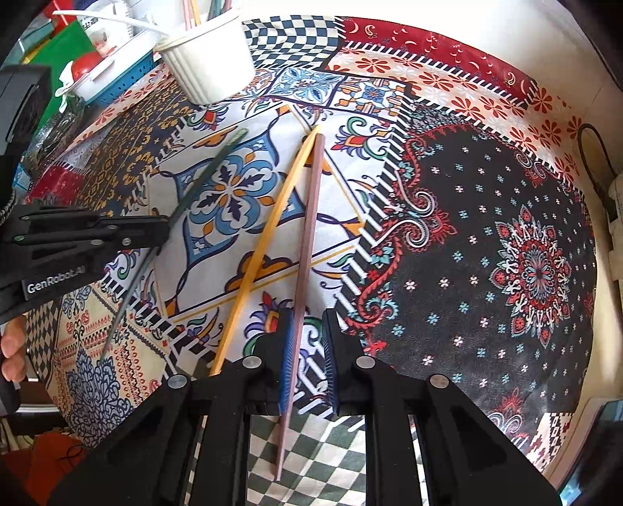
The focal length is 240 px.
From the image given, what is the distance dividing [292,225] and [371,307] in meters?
0.07

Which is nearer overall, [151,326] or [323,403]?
[323,403]

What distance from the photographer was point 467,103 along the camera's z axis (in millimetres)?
170

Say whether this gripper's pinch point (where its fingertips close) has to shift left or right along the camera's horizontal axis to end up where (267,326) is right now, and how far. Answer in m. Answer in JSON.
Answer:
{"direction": "left", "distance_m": 0.022}

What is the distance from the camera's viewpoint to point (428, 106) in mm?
173

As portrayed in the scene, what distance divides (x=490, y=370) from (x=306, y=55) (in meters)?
0.35

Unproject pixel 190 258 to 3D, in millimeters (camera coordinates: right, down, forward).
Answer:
(-78, 1, 152)

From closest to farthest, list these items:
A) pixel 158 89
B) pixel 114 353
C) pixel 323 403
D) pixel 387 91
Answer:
pixel 323 403
pixel 114 353
pixel 387 91
pixel 158 89

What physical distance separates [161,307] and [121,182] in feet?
0.51

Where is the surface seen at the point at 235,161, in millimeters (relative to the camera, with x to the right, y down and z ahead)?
(-54, -75, 173)

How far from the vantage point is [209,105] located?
208 millimetres

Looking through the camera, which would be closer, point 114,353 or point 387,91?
point 114,353

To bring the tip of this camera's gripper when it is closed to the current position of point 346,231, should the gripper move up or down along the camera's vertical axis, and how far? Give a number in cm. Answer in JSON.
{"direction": "up", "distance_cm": 5.2}

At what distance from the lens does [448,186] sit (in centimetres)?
14.5

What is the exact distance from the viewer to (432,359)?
11.5 centimetres

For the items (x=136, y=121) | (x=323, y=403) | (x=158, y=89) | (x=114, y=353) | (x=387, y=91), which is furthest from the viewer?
(x=158, y=89)

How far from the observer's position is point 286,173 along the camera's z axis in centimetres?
16.3

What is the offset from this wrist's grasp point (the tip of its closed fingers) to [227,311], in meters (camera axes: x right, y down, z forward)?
(-0.047, -0.004, 0.009)

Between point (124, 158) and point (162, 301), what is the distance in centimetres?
19.4

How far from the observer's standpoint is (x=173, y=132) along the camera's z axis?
19.9 centimetres

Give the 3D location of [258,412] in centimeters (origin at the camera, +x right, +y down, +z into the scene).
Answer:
(-1.5, 5.0, 6.5)

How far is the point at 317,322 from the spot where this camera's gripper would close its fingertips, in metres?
0.006

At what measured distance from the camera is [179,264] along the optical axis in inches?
5.98

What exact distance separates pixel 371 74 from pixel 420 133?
3.97 inches

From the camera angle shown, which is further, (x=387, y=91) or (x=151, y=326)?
(x=387, y=91)

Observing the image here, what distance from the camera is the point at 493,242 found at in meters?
0.13

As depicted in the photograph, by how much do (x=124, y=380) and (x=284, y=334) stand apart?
0.15 meters
